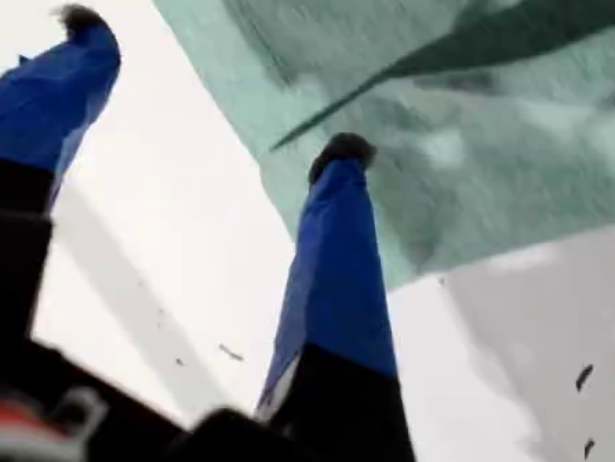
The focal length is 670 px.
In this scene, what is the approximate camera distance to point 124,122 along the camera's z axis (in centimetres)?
20.9

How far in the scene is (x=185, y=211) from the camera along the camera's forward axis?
0.22 metres

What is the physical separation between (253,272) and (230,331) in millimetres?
33

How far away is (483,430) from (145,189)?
0.14 m

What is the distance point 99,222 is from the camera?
24.0 centimetres

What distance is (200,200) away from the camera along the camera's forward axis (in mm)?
215

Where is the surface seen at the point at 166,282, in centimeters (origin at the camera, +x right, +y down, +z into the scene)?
(-5.1, 1.8, 24.4)

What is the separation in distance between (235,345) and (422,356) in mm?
71

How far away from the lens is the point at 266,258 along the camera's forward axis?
21.8 centimetres

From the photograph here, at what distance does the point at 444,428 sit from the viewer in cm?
23.1

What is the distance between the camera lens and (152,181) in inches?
8.59

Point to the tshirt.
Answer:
(494, 102)

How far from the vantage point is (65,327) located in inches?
11.49

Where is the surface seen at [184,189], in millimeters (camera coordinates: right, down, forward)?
(-39, -13, 215)

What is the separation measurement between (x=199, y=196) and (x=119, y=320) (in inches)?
3.31
